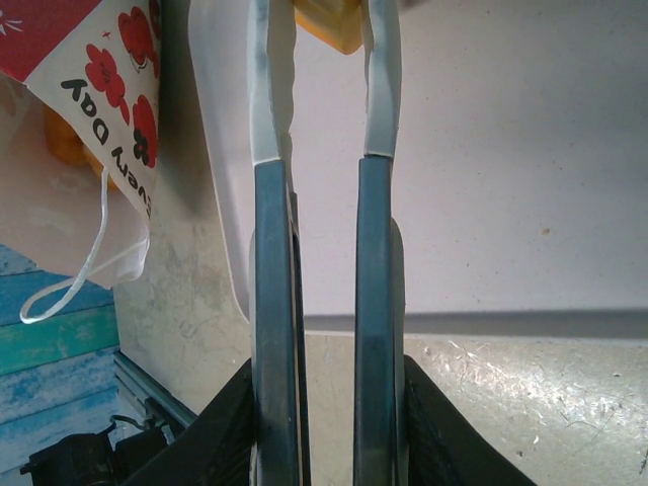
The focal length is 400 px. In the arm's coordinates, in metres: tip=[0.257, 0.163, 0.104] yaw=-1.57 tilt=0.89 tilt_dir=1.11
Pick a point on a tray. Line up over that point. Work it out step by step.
Tray: at (520, 169)
Going straight down, the gripper lands at: (511, 299)
Error right in the image ≈ 0.002 m
Error up in the image ≈ 0.051 m
Image right, in the arm's axes = (cos(yaw), sin(yaw)) = (cos(-1.57), sin(-1.57)) = (0.001, -1.000)
Image up, in the arm's axes = (-sin(yaw), cos(yaw)) = (1.000, 0.001)
Move = error right * image right + error up * image up = 0.002 * (0.001, -1.000) + 0.051 * (1.000, 0.001) = (0.051, -0.002) m
Goal = tip + move = (0.257, 0.163) + (0.051, -0.002) = (0.308, 0.161) m
Length of the move = sqrt(0.051^2 + (-0.002)^2) = 0.051 m
Already lined up (within 0.02 m)? 0.051 >= 0.02, so no
